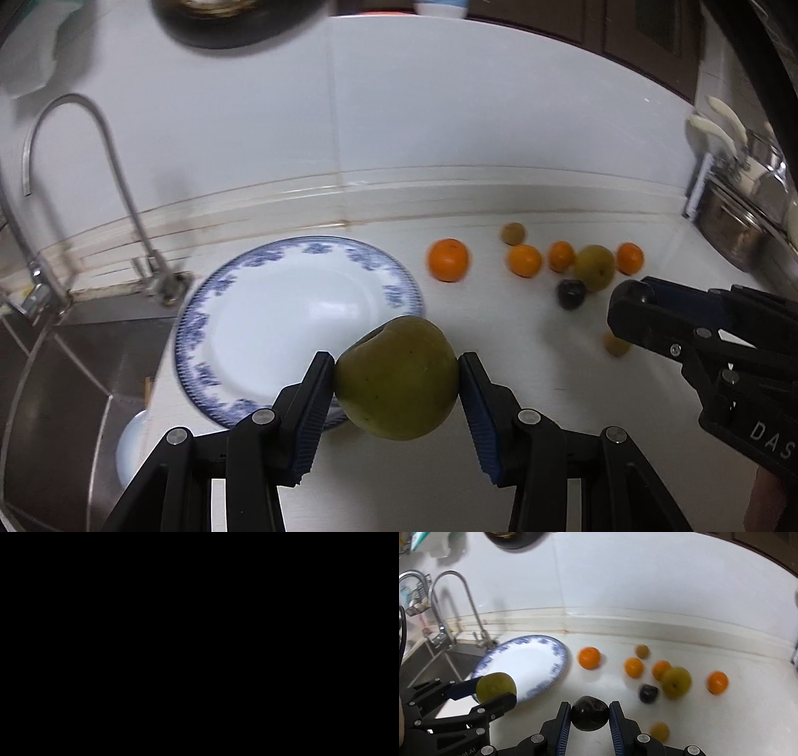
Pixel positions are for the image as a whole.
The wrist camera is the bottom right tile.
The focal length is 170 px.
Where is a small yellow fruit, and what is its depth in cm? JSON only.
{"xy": [659, 731], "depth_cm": 17.8}
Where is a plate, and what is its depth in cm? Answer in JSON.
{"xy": [531, 664], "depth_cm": 32.5}
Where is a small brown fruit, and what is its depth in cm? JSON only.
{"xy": [641, 650], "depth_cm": 30.3}
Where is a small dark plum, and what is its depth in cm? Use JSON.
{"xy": [589, 716], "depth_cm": 10.7}
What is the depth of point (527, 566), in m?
0.340
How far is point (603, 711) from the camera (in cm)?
11.1
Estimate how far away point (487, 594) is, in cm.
42.3
